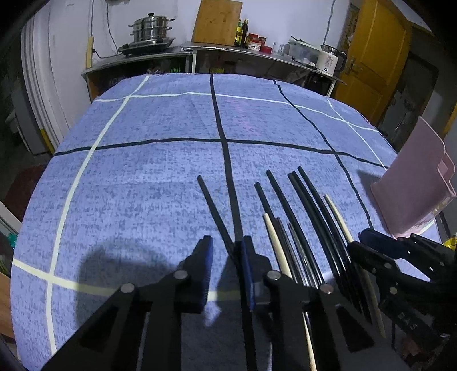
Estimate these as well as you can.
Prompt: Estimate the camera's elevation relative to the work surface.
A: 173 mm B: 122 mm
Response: B

